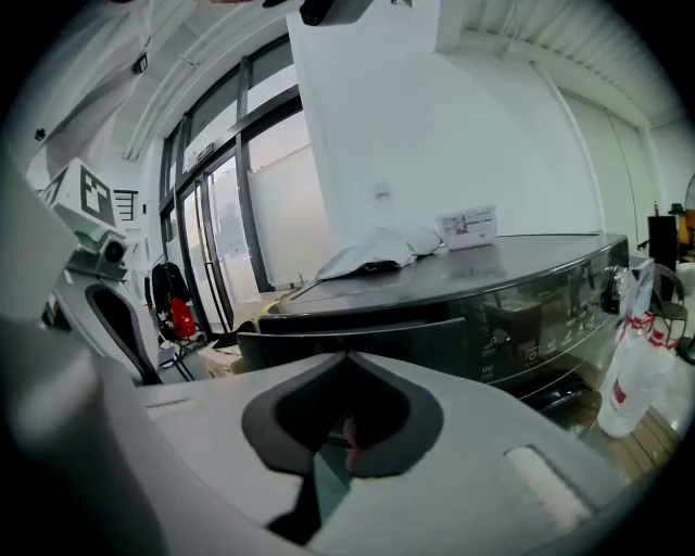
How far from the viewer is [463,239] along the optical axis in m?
0.337

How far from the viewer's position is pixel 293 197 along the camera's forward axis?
1.362 metres

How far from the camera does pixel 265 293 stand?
4.398 ft

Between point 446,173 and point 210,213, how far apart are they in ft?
8.085

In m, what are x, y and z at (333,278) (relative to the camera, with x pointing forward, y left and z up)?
(0.341, 0.026, -0.009)

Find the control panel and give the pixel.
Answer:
(543, 316)

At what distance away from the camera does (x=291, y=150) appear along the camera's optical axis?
1.295 metres

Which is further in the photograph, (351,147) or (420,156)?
(351,147)

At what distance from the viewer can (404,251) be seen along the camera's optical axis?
30.8cm

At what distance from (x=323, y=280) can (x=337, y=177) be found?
85.5cm

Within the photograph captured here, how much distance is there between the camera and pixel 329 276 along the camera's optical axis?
34.5 cm

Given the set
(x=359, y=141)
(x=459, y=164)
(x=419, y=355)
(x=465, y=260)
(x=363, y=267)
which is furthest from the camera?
(x=359, y=141)

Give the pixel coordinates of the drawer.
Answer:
(358, 342)

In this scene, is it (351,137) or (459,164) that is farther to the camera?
(351,137)

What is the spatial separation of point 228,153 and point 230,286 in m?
1.597

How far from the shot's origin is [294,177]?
1.328 metres

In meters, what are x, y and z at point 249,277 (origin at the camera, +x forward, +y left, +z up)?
(1.619, 1.042, -0.034)

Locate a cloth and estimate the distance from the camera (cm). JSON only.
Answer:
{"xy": [375, 255], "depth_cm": 29.6}

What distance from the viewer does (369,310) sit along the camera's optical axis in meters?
0.129

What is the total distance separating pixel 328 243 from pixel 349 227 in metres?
0.416
